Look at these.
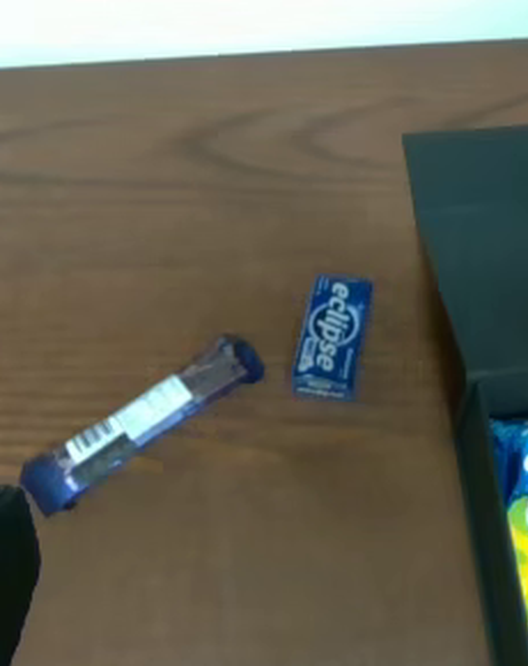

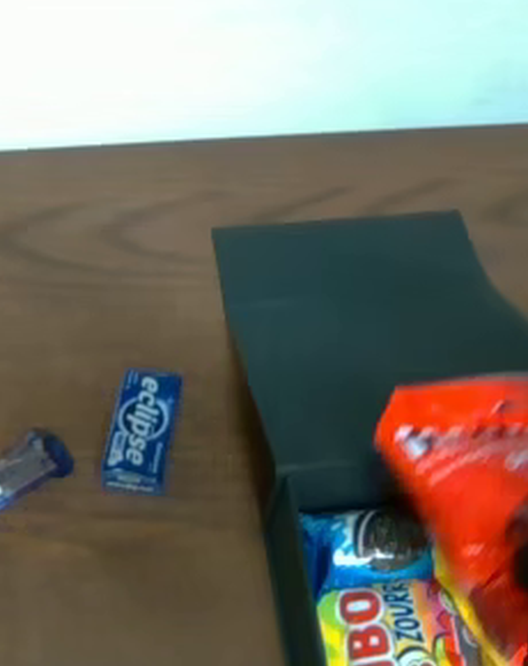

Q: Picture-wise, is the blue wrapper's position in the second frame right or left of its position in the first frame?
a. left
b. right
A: a.
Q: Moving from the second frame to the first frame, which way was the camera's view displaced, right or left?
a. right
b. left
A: b.
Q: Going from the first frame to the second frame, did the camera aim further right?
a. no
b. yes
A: b.
